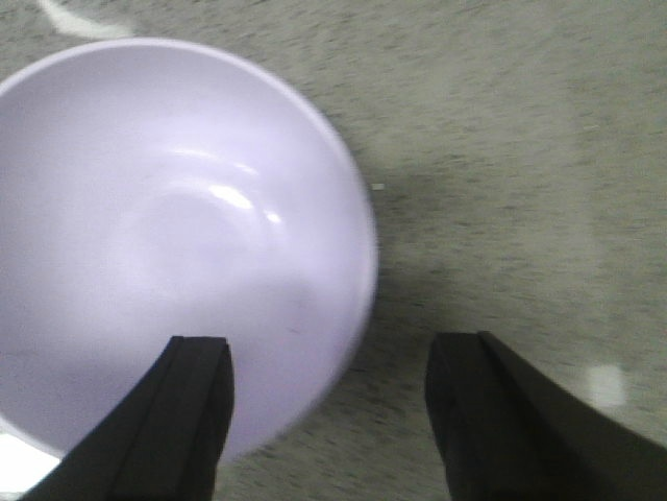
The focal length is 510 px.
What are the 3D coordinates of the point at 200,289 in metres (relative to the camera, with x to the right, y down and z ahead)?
(-0.052, 0.022, 0.202)

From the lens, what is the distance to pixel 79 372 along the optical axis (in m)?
0.173

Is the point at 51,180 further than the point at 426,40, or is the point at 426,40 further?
the point at 426,40

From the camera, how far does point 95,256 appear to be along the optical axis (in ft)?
0.629

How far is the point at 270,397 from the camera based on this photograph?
17.1 cm

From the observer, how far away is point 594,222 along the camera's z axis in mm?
266

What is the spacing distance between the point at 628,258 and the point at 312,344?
18.3cm

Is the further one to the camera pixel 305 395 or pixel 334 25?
pixel 334 25

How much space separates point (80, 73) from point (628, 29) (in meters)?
0.287

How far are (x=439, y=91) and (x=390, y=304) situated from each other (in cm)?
11.0

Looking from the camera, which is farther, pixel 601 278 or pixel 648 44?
pixel 648 44

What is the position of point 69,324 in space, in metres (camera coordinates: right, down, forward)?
(-0.091, 0.031, 0.180)

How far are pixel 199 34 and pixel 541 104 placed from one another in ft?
0.571

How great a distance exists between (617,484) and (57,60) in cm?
17.6

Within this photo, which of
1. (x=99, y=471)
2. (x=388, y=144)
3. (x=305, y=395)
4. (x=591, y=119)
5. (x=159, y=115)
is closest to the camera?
(x=99, y=471)

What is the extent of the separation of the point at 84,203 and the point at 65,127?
0.091 feet

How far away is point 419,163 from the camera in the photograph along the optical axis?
25.0 cm

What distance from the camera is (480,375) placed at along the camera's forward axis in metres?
0.095

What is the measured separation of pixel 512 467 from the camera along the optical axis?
7.2 centimetres

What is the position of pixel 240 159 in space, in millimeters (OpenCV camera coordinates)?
(-36, -29, 203)

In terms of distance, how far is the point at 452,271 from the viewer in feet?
0.797

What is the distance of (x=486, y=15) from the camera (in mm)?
275

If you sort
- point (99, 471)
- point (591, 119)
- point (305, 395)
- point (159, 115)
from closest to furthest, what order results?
point (99, 471)
point (305, 395)
point (159, 115)
point (591, 119)
